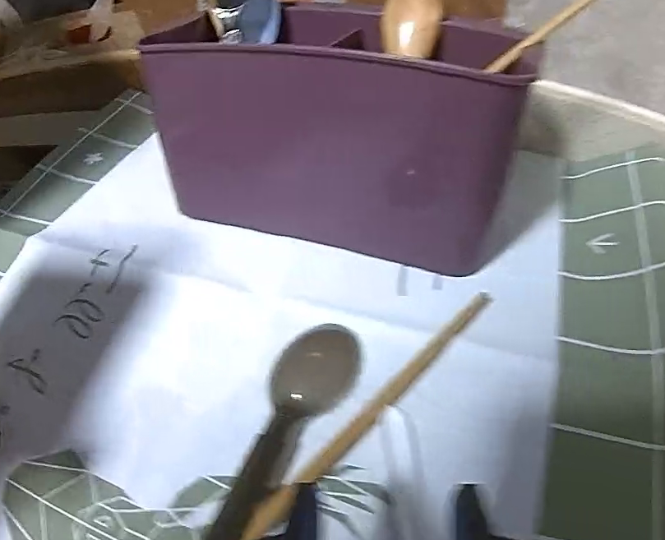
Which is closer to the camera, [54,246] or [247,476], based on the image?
[247,476]

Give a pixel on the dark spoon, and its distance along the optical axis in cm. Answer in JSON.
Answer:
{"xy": [297, 402], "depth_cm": 19.1}

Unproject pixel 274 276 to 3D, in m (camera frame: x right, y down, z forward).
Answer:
(-0.028, 0.003, 0.243)

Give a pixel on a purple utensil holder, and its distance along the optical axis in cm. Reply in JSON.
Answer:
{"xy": [339, 155], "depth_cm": 21.9}

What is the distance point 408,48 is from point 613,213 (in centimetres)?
14.7

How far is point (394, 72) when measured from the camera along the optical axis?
0.18 m

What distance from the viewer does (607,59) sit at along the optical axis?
0.900ft

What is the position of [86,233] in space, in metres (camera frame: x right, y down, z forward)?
(-0.146, -0.027, 0.277)

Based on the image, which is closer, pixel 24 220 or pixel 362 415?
pixel 362 415

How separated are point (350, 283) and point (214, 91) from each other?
0.365 ft

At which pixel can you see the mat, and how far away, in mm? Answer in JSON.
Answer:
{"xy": [634, 385], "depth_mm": 184}

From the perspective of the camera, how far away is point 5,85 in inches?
17.64

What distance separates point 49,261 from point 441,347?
21.9cm

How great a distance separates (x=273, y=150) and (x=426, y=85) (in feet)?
0.26

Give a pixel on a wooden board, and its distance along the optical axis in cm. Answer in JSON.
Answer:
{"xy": [10, 73], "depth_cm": 43.9}

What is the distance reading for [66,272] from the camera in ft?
0.83

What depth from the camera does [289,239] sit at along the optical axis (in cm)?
26.3

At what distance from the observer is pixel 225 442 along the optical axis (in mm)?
179

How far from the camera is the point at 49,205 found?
0.30 m

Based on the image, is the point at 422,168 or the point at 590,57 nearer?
the point at 422,168

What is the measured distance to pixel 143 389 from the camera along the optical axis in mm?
199
